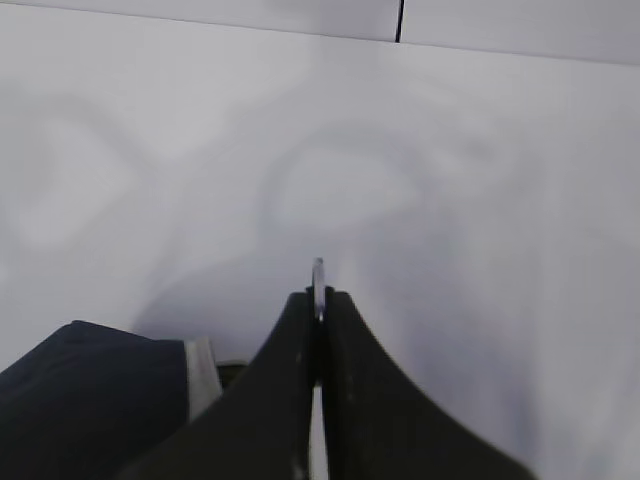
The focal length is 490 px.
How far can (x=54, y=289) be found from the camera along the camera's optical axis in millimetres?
330

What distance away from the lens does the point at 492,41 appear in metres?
0.367

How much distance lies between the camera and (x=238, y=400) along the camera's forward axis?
7.4 cm

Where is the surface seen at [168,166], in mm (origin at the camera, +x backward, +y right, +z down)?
(-358, -112, -40)

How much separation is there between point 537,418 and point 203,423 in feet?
0.896

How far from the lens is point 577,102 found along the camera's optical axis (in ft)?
1.173

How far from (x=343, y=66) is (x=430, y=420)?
34.5 cm

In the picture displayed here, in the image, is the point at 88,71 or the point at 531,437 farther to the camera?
the point at 88,71

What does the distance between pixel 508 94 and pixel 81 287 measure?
1.080ft

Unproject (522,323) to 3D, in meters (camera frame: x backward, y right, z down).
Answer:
(-0.305, 0.124, 0.063)

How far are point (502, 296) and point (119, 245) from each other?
255 mm

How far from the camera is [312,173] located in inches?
13.75

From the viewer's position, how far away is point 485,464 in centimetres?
5.7

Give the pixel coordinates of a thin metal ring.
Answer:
(318, 275)

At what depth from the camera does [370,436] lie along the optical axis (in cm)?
6.4

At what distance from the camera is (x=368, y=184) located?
34.4 cm

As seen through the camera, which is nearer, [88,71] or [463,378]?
[463,378]
